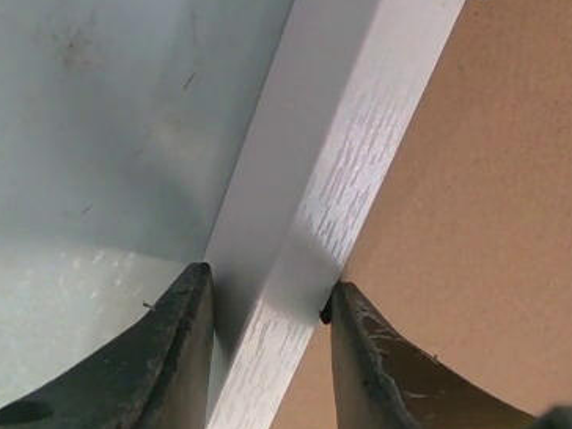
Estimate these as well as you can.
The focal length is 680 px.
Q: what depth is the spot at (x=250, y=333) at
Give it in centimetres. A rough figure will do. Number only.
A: 13
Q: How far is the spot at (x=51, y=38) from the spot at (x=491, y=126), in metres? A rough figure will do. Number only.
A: 0.09
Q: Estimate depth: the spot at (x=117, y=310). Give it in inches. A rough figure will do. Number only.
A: 6
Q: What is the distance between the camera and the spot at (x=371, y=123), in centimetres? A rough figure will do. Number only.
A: 12
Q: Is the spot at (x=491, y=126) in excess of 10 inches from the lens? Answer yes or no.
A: No.
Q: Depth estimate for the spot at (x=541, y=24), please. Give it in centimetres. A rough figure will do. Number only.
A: 14
